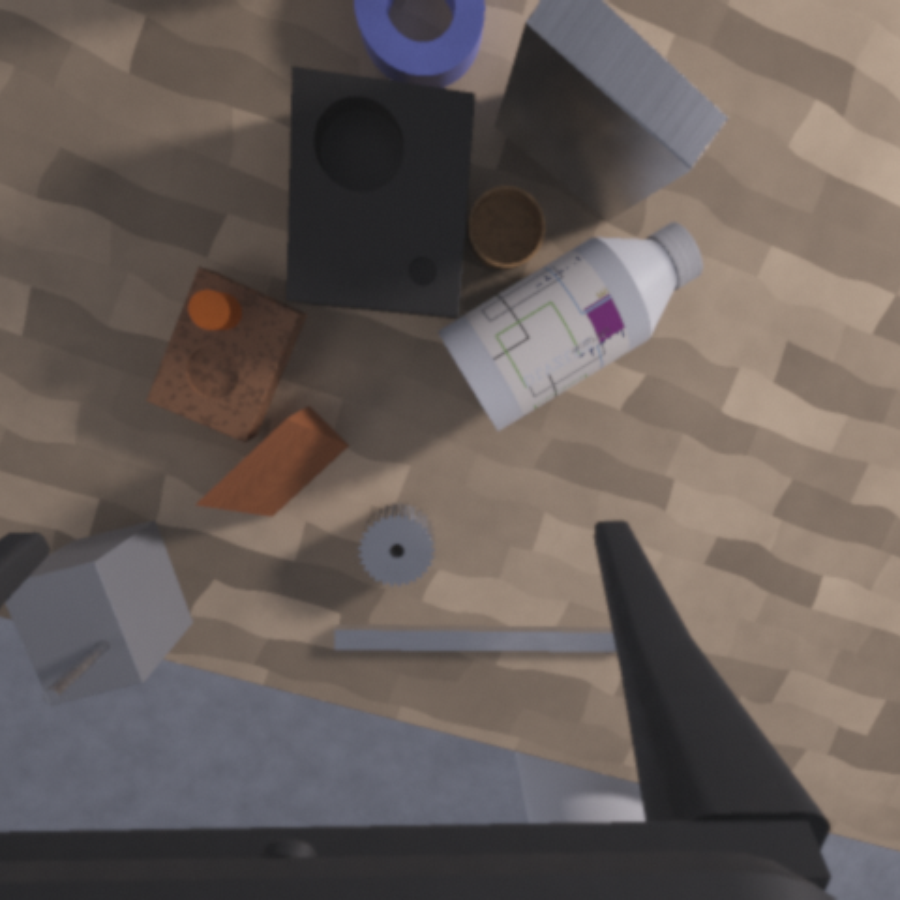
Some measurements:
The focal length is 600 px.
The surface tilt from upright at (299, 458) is 31 degrees.
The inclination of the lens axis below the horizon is 79 degrees.
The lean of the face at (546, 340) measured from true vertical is 89 degrees.
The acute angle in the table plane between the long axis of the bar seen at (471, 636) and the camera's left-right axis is 3 degrees.
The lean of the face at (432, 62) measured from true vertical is 89 degrees.
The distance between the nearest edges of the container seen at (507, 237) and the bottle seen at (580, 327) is 7 mm.
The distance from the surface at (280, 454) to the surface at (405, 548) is 81 mm.
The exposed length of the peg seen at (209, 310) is 18 mm.
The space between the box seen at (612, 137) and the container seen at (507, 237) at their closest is 19 mm.
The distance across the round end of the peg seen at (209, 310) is 18 mm.
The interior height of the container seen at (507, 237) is 17 mm.
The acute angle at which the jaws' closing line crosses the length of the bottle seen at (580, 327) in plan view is 30 degrees.
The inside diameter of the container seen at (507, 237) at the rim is 35 mm.
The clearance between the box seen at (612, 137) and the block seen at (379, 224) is 13 mm.
